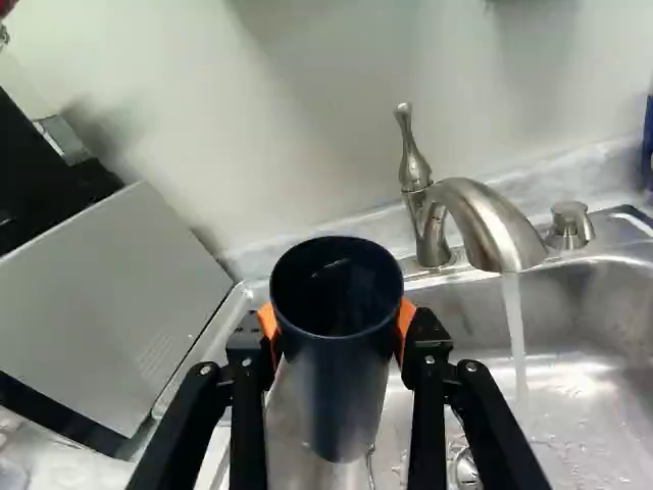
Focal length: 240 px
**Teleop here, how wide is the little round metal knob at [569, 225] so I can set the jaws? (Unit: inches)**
About 2.4 in.

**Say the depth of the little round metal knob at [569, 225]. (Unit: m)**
Its depth is about 0.349 m.

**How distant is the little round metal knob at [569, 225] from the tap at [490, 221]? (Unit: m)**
I'd say 0.276 m.

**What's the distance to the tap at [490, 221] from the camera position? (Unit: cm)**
It's 18.6 cm away.

